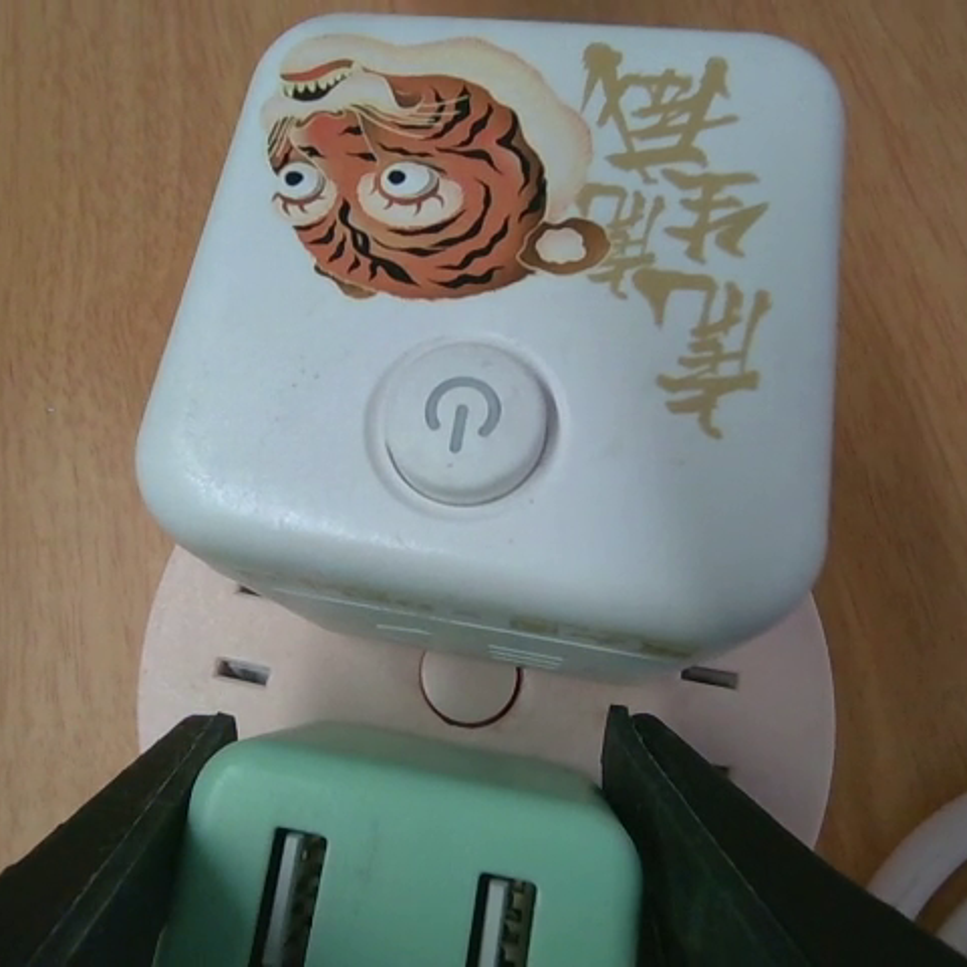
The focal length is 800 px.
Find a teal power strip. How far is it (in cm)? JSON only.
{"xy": [347, 845], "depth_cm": 6.7}
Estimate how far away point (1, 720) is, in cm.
14.9
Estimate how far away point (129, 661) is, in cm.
14.9
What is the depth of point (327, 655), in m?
0.119
